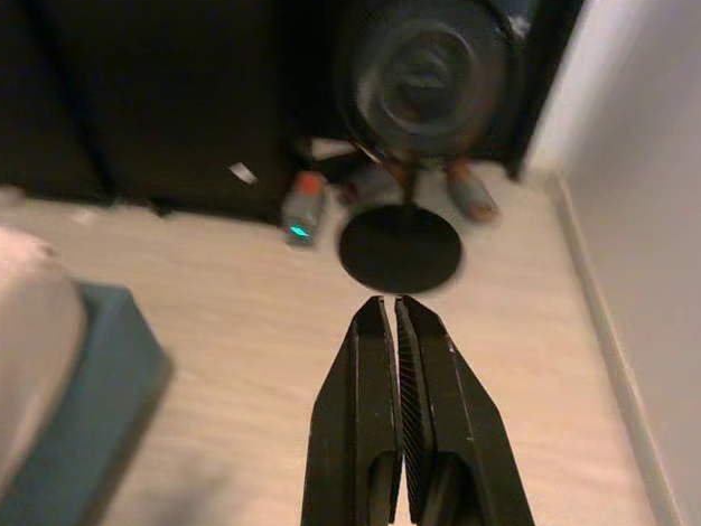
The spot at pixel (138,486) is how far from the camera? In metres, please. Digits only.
0.769
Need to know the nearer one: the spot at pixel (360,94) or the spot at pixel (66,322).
spot at pixel (66,322)
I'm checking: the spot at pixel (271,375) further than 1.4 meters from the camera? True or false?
false
